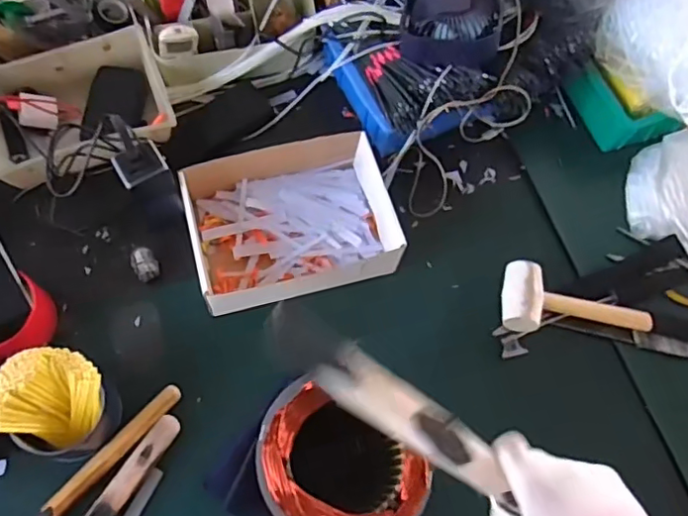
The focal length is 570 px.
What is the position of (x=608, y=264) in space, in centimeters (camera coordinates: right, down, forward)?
(33.6, 0.9, 77.2)

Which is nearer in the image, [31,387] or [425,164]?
[31,387]

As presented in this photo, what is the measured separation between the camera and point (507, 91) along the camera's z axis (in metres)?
0.71

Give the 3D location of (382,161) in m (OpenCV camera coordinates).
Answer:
(0.052, -0.135, 0.813)

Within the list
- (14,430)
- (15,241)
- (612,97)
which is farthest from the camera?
(612,97)

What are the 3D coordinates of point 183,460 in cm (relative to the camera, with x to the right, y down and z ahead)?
(-18.1, 22.8, 63.5)

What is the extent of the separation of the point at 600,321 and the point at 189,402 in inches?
19.77

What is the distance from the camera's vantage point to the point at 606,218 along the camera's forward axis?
79.6cm

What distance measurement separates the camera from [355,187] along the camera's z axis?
0.78 metres

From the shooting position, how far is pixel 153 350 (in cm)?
67.7

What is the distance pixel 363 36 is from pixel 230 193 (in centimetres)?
27.2

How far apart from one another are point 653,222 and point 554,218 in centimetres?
12.4

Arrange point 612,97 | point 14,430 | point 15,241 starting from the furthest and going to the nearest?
point 612,97, point 15,241, point 14,430

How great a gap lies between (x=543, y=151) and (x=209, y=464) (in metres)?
0.61

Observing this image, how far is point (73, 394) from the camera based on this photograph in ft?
1.94

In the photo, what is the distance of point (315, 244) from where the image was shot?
73.6cm

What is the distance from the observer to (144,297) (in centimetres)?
69.9

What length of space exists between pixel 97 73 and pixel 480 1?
20.56 inches

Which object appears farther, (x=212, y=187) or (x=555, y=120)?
(x=555, y=120)

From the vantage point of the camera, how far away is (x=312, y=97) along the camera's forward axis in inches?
32.70

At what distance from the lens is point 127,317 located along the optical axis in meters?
0.69

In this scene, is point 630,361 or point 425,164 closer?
point 630,361

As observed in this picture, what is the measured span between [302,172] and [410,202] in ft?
0.50
